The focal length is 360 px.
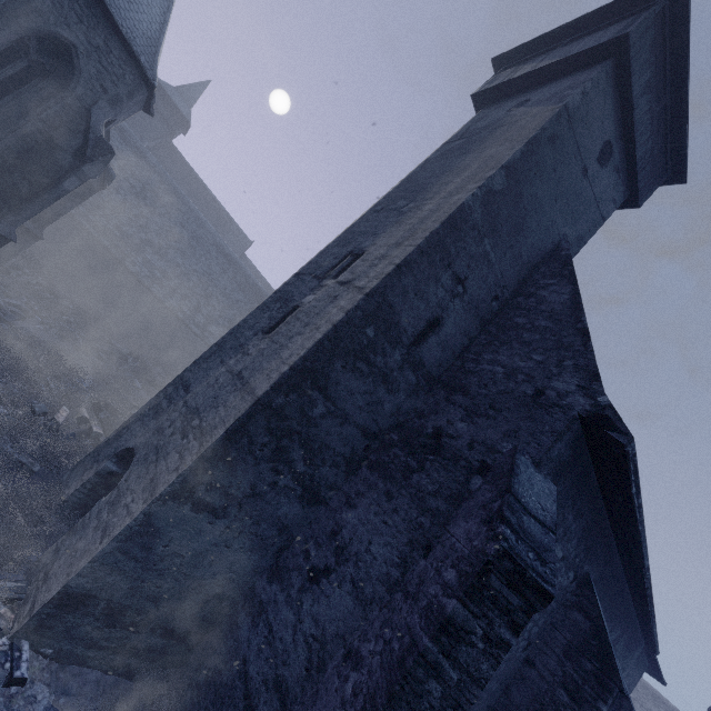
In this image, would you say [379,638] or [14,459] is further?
[14,459]

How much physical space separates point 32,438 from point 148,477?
3.95 m

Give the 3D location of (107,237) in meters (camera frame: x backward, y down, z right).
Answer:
(-19.98, -6.65, -13.96)

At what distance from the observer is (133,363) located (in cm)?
1606

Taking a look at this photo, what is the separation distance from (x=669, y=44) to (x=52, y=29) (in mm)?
13144

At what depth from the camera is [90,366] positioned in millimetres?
12914

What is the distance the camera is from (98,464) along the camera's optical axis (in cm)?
652

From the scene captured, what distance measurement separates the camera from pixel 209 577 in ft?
17.9

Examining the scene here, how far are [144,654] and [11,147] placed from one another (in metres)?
10.9

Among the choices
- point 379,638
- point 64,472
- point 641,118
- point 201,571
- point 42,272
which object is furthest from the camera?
point 42,272

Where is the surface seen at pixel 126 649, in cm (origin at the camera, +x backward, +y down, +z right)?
(-504, 417, -325)

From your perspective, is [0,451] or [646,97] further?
[646,97]

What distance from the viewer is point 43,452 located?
7164mm

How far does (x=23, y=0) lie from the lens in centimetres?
703

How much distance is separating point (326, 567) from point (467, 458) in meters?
2.73

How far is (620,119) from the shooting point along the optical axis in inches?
309

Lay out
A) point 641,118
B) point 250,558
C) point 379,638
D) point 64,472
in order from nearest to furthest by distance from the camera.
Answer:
point 379,638 → point 250,558 → point 64,472 → point 641,118

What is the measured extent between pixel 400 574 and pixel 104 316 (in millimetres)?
19797

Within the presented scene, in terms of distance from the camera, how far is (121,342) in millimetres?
16984

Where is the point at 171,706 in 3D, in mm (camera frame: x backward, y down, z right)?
(-5105, 5034, -2640)

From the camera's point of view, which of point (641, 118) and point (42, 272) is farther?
point (42, 272)

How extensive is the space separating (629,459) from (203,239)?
93.9 feet

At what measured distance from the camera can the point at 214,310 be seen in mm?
25375
